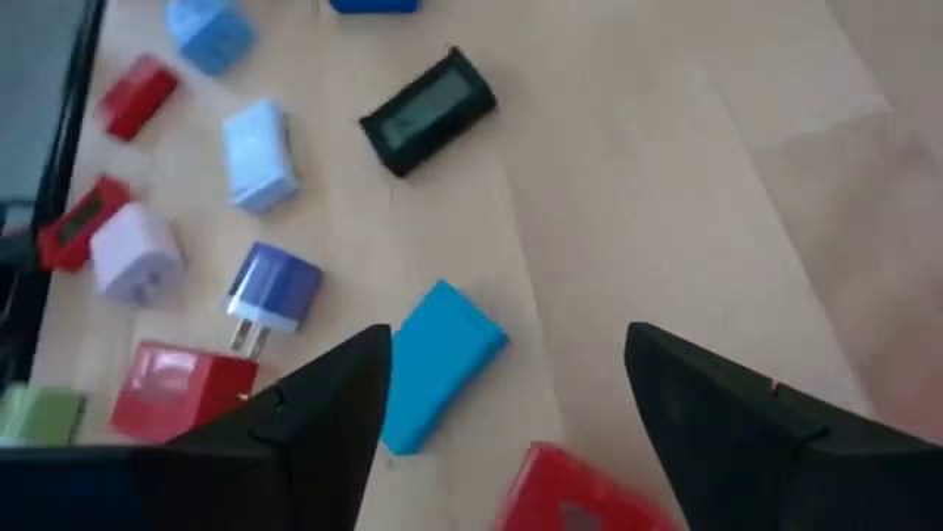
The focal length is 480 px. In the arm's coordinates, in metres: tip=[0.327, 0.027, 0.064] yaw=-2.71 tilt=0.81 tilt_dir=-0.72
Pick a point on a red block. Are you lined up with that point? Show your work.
Red block: pixel (565, 499)
Where the gripper would land, going straight down: (581, 383)
Error right in the image ≈ -0.003 m
Error up in the image ≈ -0.037 m
Image right, in the arm's axes = (cos(yaw), sin(yaw)) = (cos(-2.71), sin(-2.71)) = (-0.908, -0.418)
Image up, in the arm's axes = (-sin(yaw), cos(yaw)) = (0.418, -0.908)
Move = error right × image right + error up × image up = -0.003 × (-0.908, -0.418) + (-0.037) × (0.418, -0.908) = (-0.013, 0.035) m
Target = tip + move = (0.327, 0.027) + (-0.013, 0.035) = (0.314, 0.062) m
Distance to move = √((-0.013)² + 0.035²) = 0.037 m
Lined up (within 0.02 m)? 0.037 ≥ 0.02, so no
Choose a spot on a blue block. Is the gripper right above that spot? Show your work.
Blue block: pixel (450, 339)
Where the gripper would land, going straight down: (581, 383)
Error right in the image ≈ -0.046 m
Error up in the image ≈ 0.017 m
Image right, in the arm's axes = (cos(yaw), sin(yaw)) = (cos(-2.71), sin(-2.71)) = (-0.908, -0.418)
Image up, in the arm's axes = (-sin(yaw), cos(yaw)) = (0.418, -0.908)
Move = error right × image right + error up × image up = -0.046 × (-0.908, -0.418) + 0.017 × (0.418, -0.908) = (0.049, 0.004) m
Target = tip + move = (0.327, 0.027) + (0.049, 0.004) = (0.376, 0.031) m
Distance to move = √(0.049² + 0.004²) = 0.049 m
Lined up (within 0.02 m)? 0.049 ≥ 0.02, so no
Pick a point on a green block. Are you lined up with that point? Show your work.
Green block: pixel (40, 412)
Where the gripper would land, going straight down: (581, 383)
Error right in the image ≈ -0.282 m
Error up in the image ≈ -0.007 m
Image right, in the arm's axes = (cos(yaw), sin(yaw)) = (cos(-2.71), sin(-2.71)) = (-0.908, -0.418)
Image up, in the arm's axes = (-sin(yaw), cos(yaw)) = (0.418, -0.908)
Move = error right × image right + error up × image up = -0.282 × (-0.908, -0.418) + (-0.007) × (0.418, -0.908) = (0.253, 0.124) m
Target = tip + move = (0.327, 0.027) + (0.253, 0.124) = (0.580, 0.151) m
Distance to move = √(0.253² + 0.124²) = 0.282 m
Lined up (within 0.02 m)? 0.282 ≥ 0.02, so no
